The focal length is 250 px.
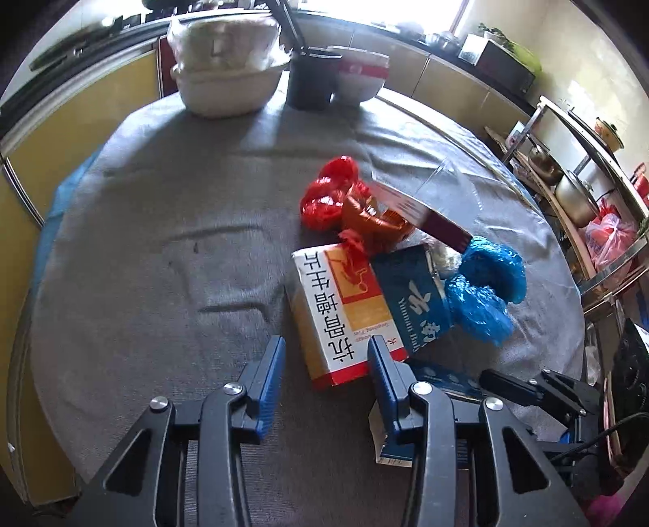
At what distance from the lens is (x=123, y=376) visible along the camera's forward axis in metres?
0.125

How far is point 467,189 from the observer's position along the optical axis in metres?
0.191

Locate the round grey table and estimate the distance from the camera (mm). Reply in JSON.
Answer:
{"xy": [142, 243], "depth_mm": 174}

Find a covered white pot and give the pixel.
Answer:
[227,65]

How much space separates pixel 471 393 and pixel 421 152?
35.4 centimetres

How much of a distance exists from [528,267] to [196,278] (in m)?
0.413

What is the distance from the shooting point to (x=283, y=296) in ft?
0.600

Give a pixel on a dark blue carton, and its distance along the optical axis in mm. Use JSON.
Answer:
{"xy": [414, 300], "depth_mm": 157}

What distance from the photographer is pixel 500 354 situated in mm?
198

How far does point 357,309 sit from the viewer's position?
14.1 cm

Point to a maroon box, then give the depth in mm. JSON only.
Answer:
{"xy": [430, 217], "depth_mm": 135}

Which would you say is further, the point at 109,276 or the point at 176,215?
the point at 176,215

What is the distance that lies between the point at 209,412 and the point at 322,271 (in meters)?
0.100

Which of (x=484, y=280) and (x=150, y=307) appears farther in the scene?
(x=484, y=280)

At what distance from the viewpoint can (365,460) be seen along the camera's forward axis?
13.7cm

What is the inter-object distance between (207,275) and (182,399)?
94 mm

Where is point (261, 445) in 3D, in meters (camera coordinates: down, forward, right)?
(0.107, 0.130, -0.040)

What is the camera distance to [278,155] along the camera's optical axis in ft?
0.854

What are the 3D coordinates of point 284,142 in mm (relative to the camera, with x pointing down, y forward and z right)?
(-171, 277, -50)

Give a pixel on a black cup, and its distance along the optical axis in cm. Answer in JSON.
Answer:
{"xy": [312, 81], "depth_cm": 29.6}

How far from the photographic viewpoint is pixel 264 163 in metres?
0.250

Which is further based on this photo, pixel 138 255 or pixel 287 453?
pixel 138 255
